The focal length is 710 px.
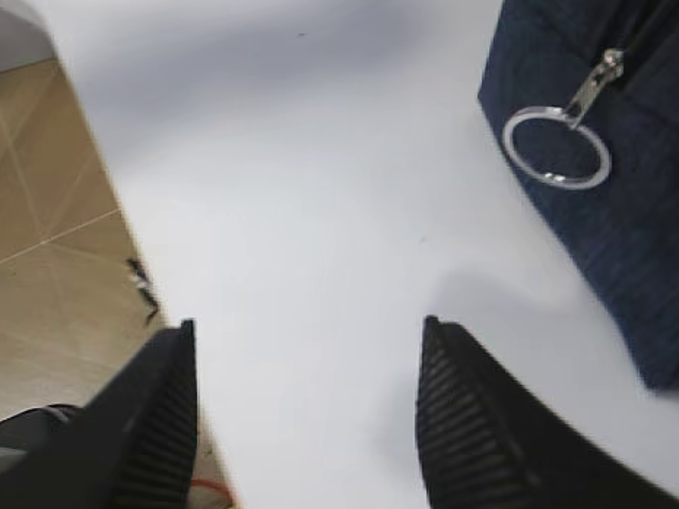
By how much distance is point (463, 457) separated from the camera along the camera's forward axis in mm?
95

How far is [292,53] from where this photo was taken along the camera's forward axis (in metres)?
0.298

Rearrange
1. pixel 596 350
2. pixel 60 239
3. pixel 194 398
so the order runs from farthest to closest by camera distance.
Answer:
pixel 60 239, pixel 596 350, pixel 194 398

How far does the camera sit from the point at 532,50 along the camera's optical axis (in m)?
0.198

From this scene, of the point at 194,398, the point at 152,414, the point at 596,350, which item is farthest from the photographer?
the point at 596,350

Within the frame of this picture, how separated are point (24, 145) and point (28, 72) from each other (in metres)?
0.167

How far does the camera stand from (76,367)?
1.084m

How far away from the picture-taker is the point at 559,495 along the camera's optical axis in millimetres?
73

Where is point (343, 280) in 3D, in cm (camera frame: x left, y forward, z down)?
(-0.2, 25.6, 0.9)

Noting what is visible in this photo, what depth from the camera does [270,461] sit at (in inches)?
9.10

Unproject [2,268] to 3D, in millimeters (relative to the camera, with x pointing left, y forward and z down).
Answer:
(549, 1155, 22)

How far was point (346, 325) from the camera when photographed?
24.9 cm

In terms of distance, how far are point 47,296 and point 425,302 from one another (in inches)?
39.84

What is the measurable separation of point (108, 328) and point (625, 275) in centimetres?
100.1

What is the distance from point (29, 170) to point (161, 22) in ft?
3.402

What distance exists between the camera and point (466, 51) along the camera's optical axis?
295 millimetres

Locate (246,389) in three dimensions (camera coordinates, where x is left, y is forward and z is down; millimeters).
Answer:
(31, 240, 45)

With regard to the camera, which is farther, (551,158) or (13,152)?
(13,152)

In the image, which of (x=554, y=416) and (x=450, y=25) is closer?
(x=554, y=416)

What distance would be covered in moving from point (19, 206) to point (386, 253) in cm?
110.1

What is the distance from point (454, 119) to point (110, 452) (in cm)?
22.7

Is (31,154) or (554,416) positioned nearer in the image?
(554,416)

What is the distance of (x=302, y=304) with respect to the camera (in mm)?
252
